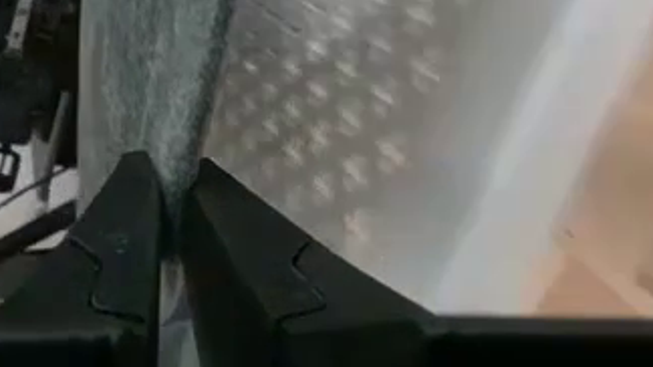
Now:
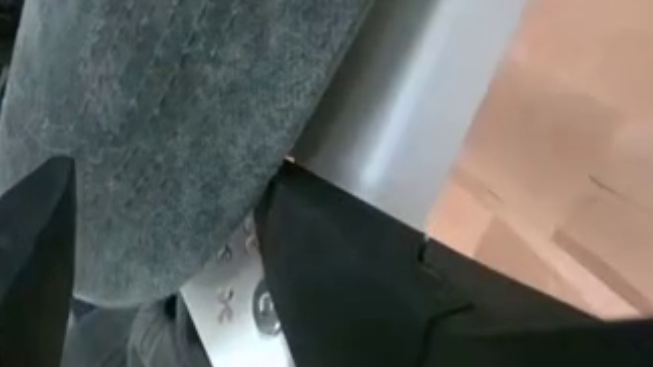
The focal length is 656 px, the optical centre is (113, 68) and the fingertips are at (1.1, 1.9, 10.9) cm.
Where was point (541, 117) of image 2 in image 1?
[631, 158]
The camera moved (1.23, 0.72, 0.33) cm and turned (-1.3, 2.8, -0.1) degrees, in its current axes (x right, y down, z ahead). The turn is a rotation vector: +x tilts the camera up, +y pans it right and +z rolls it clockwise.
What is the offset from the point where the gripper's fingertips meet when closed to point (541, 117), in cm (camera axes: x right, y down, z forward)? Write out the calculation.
In image 1: (631, 158)
Lens distortion: small, but the shift is too small to rely on once the turn is undone
Estimated depth ≈ 22.6 cm
Right of the camera ≈ 14.9 cm
Down from the camera ≈ 1.7 cm
Offset = (right, down, depth) - fingertips = (14.9, 1.7, 22.6) - (1.1, 1.9, 10.9) = (13.8, -0.2, 11.7) cm
Would the fingertips close on that exact spot? no
